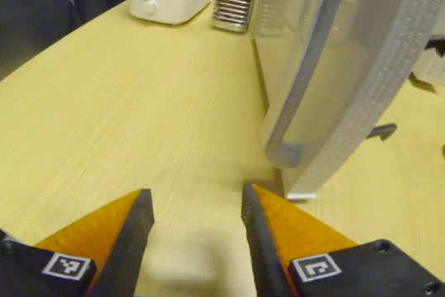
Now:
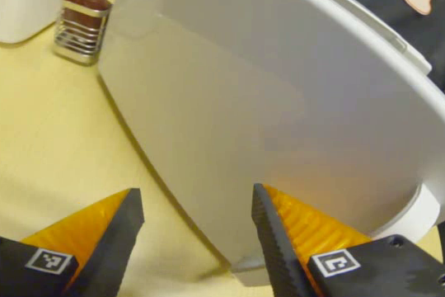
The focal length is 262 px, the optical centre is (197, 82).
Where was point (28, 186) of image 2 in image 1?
[235, 103]
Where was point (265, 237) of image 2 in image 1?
on the gripper
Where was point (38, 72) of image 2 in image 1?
[208, 38]
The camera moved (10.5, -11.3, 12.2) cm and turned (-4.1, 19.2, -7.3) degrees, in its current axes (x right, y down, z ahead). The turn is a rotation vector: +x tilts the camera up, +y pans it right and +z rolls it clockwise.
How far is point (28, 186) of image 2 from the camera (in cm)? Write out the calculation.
In image 1: (235, 103)
Lens distortion: too large to triangulate
Depth by eye ≈ 20.6 cm
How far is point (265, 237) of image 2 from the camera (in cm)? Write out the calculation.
In image 1: it moves with the camera, so can't triangulate
Depth by eye ≈ 10.0 cm
